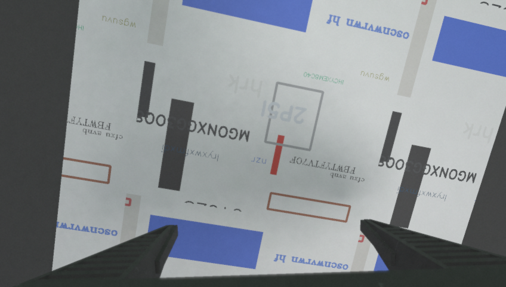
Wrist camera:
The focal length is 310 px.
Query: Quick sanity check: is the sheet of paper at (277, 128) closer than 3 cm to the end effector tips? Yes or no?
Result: no
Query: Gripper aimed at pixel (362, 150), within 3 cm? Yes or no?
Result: no
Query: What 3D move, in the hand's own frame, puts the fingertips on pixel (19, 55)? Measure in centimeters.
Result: In the tool frame, pixel (19, 55) is offset from the fingertips by 11.1 cm to the left, 7.5 cm up and 1.6 cm forward.
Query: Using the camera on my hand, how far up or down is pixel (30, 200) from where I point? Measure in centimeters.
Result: The gripper's vertical error to pixel (30, 200), expressed in its own frame, is 0.8 cm up.
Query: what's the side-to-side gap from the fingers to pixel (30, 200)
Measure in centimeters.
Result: Measured sideways from the fingers, the position of pixel (30, 200) is 11.4 cm to the left.
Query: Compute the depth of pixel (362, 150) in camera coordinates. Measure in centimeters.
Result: The photo places pixel (362, 150) at a depth of 15.5 cm.
